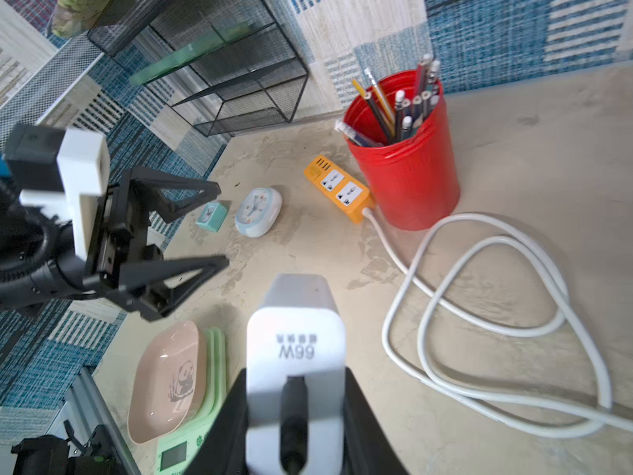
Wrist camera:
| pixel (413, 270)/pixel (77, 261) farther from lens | Pixel (413, 270). |
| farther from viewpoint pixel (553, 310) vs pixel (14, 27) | Pixel (14, 27). |
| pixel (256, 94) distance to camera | 67.5 centimeters. |
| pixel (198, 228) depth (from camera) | 67.6 centimeters. |
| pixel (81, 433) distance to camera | 52.9 centimeters. |
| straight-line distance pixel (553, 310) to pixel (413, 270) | 13.1 centimeters. |
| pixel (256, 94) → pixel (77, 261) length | 59.4 centimeters. |
